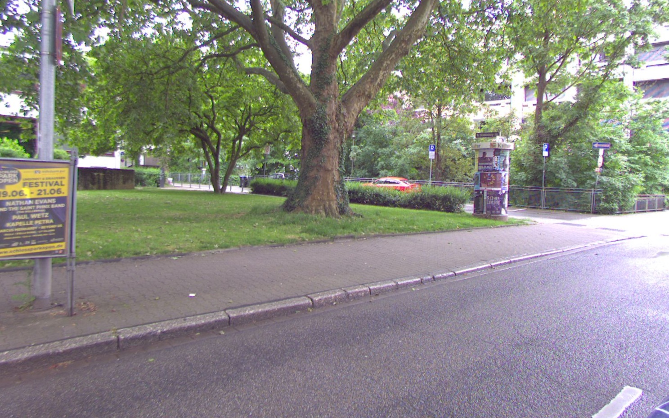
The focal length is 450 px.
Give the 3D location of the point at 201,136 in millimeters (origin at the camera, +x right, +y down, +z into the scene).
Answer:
(-7557, -3982, 24781)

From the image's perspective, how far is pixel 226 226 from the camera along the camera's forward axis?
1015cm

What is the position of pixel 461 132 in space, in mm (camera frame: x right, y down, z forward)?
(10903, -6335, 38999)

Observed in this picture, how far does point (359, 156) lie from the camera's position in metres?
35.1

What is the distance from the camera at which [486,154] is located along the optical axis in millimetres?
16653

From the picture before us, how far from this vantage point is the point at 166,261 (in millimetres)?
7008

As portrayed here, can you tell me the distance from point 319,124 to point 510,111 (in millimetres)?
28730

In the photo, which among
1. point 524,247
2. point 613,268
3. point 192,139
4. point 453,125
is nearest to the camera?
point 613,268

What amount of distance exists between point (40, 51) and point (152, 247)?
12.8 feet

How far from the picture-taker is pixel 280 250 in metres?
8.42

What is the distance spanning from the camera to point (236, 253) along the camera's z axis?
26.0ft

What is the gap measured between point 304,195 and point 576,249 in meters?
6.87

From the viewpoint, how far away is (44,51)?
14.2 ft

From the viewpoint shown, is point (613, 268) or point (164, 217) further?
point (164, 217)

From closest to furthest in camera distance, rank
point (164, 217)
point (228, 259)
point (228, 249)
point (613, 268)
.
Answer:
point (228, 259)
point (228, 249)
point (613, 268)
point (164, 217)

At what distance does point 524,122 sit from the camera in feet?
114

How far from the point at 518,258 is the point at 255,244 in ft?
17.7

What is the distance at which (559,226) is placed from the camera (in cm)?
1602

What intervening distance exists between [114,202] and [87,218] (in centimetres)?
445

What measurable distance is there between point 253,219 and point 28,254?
6998 millimetres

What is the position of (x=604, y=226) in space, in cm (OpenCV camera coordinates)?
(966, 60, 1662)

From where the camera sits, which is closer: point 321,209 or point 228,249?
point 228,249

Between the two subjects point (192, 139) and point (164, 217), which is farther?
point (192, 139)
